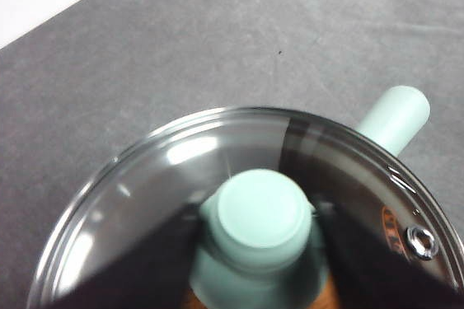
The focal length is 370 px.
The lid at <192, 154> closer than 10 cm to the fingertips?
Yes
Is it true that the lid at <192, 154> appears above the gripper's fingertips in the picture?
Yes
